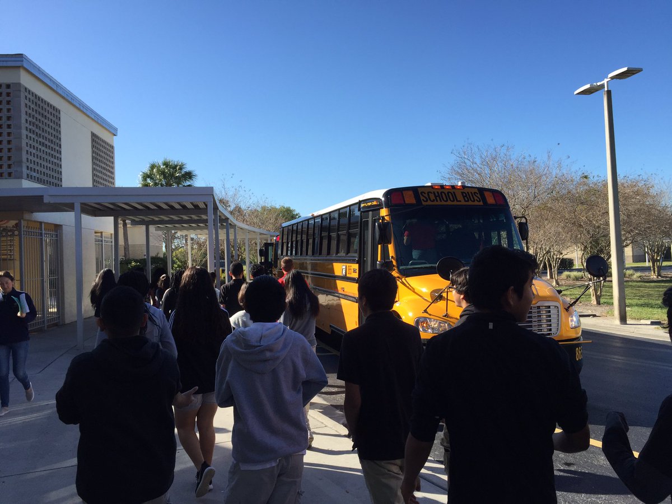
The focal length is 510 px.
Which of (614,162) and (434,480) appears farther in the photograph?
(614,162)

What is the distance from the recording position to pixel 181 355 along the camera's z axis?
4090 mm

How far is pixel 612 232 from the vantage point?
1437 cm

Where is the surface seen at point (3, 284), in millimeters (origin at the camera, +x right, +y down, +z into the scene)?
(-4317, 425, 6559)

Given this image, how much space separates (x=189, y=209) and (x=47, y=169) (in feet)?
15.7

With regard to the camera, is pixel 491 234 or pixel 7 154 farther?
pixel 7 154

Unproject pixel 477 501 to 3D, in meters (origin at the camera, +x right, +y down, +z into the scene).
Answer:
(0.54, 0.96, 1.95)

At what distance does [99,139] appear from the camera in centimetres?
1925

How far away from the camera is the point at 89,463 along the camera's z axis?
8.23 feet

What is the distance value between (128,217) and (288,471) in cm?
1389

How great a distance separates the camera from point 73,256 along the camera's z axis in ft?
52.0

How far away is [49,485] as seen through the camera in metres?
4.51

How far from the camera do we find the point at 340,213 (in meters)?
10.1

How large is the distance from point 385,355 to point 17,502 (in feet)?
11.5

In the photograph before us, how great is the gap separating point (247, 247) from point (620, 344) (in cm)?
1667

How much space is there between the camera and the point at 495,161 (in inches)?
860

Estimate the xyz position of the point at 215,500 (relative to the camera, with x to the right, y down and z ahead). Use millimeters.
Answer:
(-984, 2035, 4145)

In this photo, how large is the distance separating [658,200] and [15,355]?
1376 inches

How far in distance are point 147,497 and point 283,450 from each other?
714mm

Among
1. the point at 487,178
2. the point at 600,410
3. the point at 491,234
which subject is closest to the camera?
the point at 600,410

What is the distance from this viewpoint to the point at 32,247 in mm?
13812

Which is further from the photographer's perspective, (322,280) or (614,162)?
(614,162)

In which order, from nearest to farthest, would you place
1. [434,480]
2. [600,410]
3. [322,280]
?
1. [434,480]
2. [600,410]
3. [322,280]
